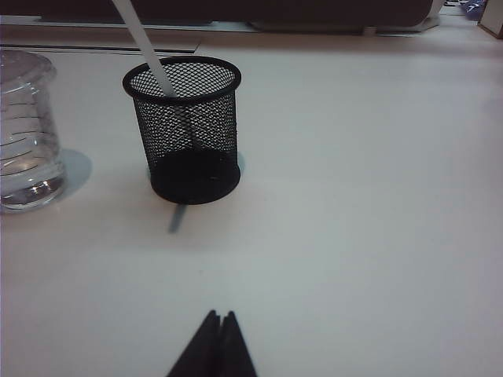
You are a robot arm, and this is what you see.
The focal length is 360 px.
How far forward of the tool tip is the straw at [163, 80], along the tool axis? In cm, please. 17.7 cm.
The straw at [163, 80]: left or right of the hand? Left.
